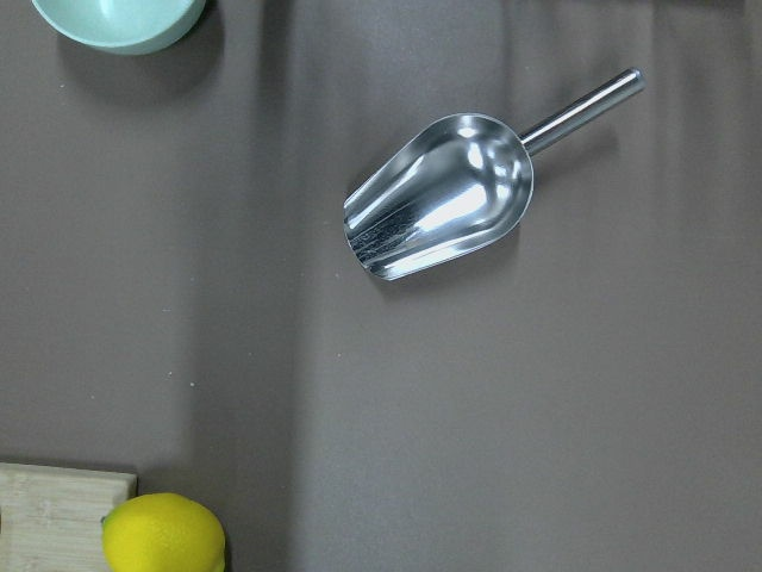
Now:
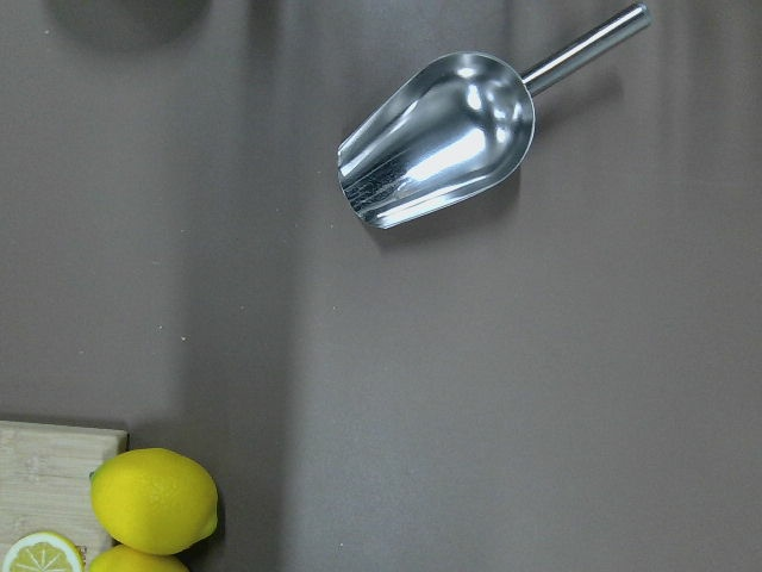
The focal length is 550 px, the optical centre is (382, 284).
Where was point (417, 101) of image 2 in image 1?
[421, 157]
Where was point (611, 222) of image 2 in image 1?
[607, 272]
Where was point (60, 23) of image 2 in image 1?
[76, 77]
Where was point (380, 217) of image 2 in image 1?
[386, 269]
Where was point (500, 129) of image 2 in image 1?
[500, 185]
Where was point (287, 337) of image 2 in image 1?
[293, 383]
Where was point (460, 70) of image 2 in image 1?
[461, 130]
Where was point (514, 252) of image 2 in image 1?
[514, 301]
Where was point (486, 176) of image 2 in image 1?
[487, 231]
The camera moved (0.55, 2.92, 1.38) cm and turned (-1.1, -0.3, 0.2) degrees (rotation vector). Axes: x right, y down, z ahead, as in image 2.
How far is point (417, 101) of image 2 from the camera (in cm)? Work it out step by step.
In image 1: (421, 157)
Lens distortion: small
With the camera's turn undone = (421, 157) rotated by (1.1, 0.3, -0.2) degrees = (424, 146)
Disparity in y = 146 - 101 = 45 px
Pixels from centre = 146 - 284 = -138 px
Depth = (focal length * move down - pixels from centre * move ahead) / disparity = (550 * 2.92 - (-138) * 1.38) / 45 = (1606 - (-190.44)) / 45 = 1796.44 / 45 = 39.9 cm
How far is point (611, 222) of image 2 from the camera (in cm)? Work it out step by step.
In image 1: (607, 272)
Lens distortion: small
With the camera's turn undone = (607, 272) rotated by (1.1, 0.3, -0.2) degrees = (610, 261)
Disparity in y = 261 - 222 = 39 px
Pixels from centre = 261 - 284 = -23 px
Depth = (focal length * move down - pixels from centre * move ahead) / disparity = (550 * 2.92 - (-23) * 1.38) / 39 = (1606 - (-31.74)) / 39 = 1637.74 / 39 = 42.0 cm
